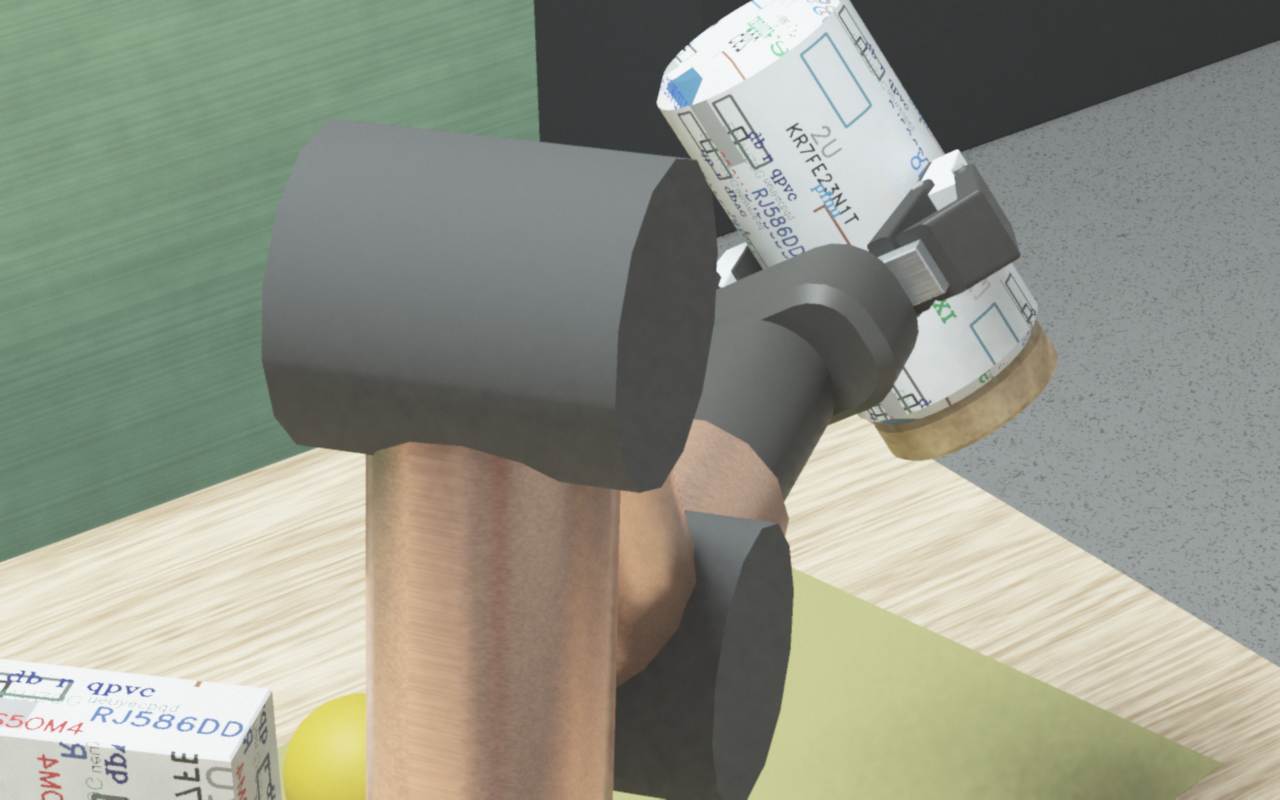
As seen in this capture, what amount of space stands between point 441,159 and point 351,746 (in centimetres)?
48.1

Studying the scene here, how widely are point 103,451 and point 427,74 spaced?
0.228 m

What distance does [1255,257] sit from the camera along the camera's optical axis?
3.206 m

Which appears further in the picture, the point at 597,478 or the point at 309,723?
the point at 309,723

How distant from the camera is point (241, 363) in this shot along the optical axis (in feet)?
5.516

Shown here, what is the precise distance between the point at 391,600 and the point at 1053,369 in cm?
38.9

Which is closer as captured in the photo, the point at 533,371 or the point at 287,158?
the point at 533,371

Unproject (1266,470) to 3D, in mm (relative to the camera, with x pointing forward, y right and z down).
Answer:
(2880, 494, 56)

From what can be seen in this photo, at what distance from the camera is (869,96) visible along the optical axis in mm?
1136

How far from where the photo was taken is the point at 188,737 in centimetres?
103.2

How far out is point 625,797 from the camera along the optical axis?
1.321 metres

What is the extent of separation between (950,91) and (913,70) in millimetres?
56

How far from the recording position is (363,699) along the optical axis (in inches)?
50.38

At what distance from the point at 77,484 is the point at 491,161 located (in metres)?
0.869

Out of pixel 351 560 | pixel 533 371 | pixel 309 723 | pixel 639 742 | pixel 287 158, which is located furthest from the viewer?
pixel 287 158

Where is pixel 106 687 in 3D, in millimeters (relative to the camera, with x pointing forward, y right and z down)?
(1055, -154, 83)

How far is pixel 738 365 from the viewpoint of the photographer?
105.7cm

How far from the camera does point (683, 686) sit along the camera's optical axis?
93.7cm

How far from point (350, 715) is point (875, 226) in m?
0.273

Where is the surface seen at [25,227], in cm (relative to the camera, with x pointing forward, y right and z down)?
(158.3, -26.6, -7.5)

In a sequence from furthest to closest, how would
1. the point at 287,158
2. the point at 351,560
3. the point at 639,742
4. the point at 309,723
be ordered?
the point at 287,158 > the point at 351,560 > the point at 309,723 > the point at 639,742

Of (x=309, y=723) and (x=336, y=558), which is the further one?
(x=336, y=558)

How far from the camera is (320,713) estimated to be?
1.278 metres
